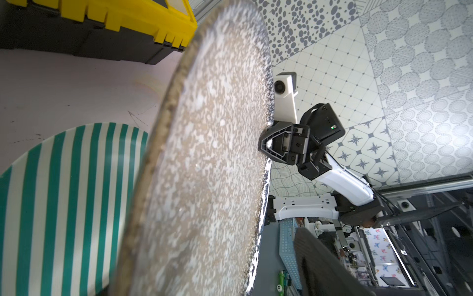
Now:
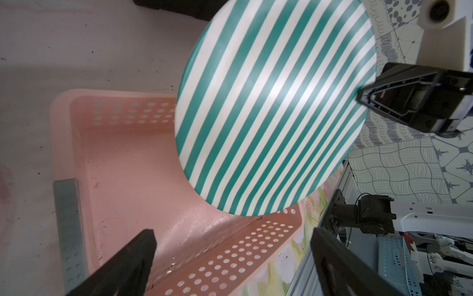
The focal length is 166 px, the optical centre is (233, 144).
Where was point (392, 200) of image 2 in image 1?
[274, 198]
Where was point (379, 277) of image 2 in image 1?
on the gripper
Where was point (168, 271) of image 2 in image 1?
out of view
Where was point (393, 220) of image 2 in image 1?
[274, 214]
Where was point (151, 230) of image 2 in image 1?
moved
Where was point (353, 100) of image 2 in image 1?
moved
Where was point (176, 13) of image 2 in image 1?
[42, 52]
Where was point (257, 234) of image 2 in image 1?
hidden
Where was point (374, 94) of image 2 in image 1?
moved
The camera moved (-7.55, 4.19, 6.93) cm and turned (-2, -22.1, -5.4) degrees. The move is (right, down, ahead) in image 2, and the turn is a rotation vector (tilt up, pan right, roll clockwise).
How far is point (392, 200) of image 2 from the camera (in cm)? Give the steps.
Same point in image 1: (274, 198)
Lens distortion: small
With the camera's turn undone = (274, 198) rotated by (2, 22.1, 5.4) degrees = (346, 209)
Parallax in x = 346 - 392 = -46 px
Pixels from centre = 346 - 233 = 113 px
Depth = (focal length * move right - pixels from centre * move ahead) / parallax = (166 * (-7.55) - 113 * 6.93) / (-46) = (-1253.3 - 783.09) / (-46) = -2036.39 / (-46) = 44.3 cm
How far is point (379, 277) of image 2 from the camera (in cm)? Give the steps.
Same point in image 1: it moves with the camera, so can't triangulate
Depth ~ 6.3 cm
